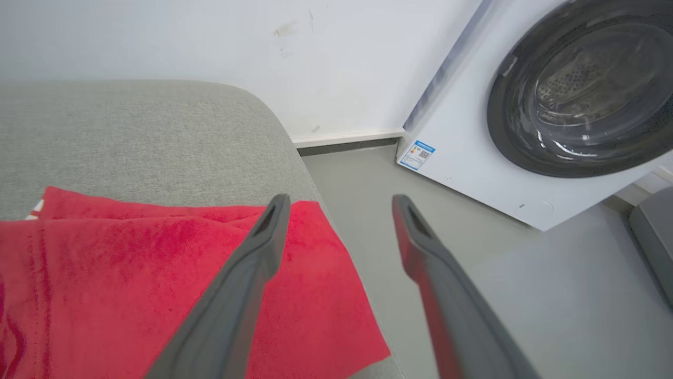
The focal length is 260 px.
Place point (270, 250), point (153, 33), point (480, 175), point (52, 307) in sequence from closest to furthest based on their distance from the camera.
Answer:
point (270, 250) < point (52, 307) < point (153, 33) < point (480, 175)

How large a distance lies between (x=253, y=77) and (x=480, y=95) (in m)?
0.621

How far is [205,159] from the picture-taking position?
25.8cm

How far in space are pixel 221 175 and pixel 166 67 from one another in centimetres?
33.7

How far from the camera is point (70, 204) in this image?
15.8 cm

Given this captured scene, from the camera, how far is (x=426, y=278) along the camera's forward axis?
74 millimetres

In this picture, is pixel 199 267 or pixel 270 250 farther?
pixel 199 267

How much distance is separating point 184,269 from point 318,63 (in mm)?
546

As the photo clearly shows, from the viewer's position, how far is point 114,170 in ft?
0.705

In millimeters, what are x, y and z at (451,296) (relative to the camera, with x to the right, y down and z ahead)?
(30, 28, 65)

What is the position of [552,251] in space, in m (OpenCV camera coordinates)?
(0.875, 0.263, 1.001)

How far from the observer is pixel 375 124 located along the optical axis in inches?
34.15

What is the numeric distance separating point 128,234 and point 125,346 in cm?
6.2

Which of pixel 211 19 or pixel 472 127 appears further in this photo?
pixel 472 127

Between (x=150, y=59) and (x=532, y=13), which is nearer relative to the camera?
(x=150, y=59)

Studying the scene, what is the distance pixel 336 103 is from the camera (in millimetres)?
712

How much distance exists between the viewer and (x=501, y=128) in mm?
767

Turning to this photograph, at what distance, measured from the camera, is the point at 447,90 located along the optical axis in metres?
0.745

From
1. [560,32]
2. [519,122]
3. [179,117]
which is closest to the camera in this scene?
[179,117]

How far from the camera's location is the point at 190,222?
0.557 feet

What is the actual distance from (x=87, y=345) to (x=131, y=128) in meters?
0.205

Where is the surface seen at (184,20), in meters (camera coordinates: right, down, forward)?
(-0.247, -0.271, 0.408)

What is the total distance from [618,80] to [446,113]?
41.8 cm
